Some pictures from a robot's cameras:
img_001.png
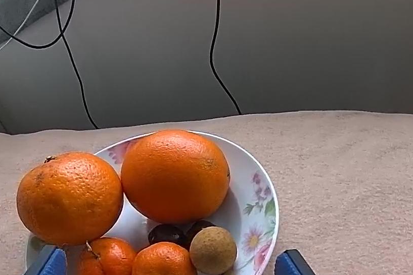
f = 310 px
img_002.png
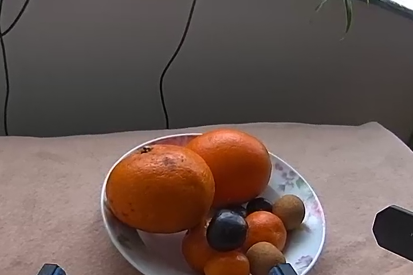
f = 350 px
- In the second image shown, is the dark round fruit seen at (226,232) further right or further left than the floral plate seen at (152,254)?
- right
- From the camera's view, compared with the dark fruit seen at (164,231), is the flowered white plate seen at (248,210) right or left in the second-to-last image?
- right
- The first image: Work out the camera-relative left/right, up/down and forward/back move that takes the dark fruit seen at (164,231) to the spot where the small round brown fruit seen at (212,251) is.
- 2.5 centimetres right, 0.3 centimetres down, 4.2 centimetres back
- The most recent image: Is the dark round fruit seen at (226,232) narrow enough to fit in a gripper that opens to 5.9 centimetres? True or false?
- true
